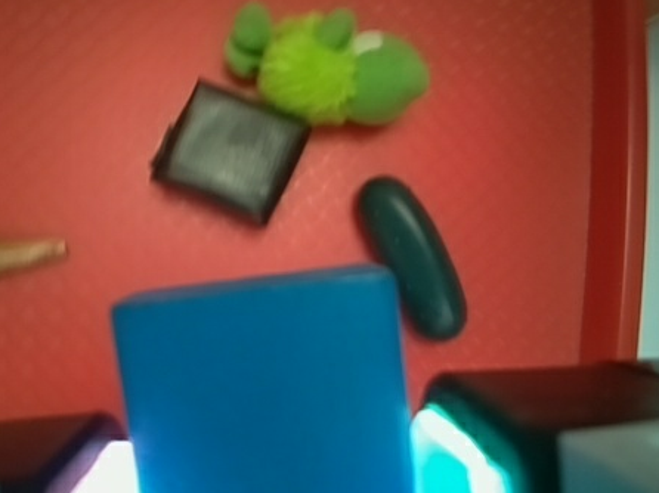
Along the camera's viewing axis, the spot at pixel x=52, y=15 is 18.8 centimetres out.
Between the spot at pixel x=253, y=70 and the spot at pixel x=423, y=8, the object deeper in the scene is the spot at pixel x=423, y=8.
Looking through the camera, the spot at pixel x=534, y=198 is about 22.1 centimetres away.
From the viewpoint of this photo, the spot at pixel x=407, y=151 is 21.2 centimetres away.
